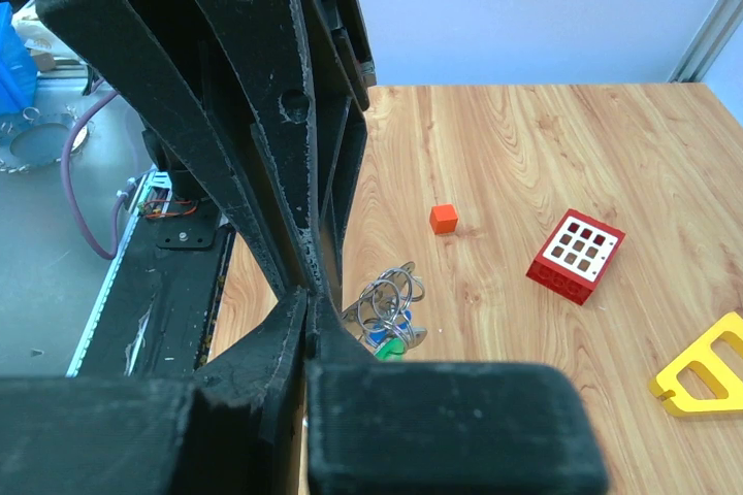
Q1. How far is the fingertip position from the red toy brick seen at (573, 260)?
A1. 0.414 m.

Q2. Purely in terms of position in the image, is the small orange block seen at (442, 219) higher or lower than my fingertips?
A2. Higher.

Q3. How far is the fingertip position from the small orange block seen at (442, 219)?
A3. 0.403 m.

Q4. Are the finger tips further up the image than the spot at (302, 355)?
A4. Yes.

